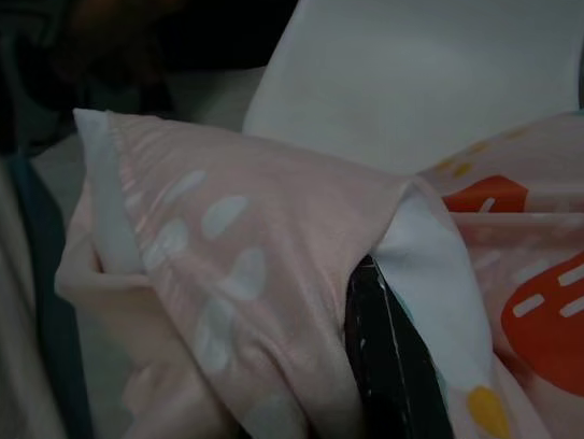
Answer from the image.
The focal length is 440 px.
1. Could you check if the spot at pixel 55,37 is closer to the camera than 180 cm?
yes
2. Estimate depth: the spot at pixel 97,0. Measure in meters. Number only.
0.793
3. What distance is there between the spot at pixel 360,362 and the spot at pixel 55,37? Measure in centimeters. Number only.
99.7
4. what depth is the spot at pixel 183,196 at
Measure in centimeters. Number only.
11.9
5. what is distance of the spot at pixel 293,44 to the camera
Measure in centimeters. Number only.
73.3
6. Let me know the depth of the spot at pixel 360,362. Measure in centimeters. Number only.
7.0
